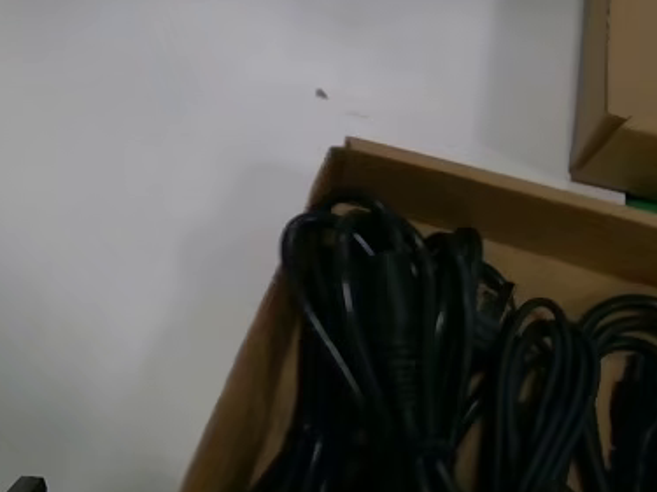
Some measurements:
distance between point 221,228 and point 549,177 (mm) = 170
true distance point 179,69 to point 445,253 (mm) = 189
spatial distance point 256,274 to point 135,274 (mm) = 59
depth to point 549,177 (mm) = 365
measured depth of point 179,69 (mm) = 379
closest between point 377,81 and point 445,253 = point 445,253
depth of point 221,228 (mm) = 343
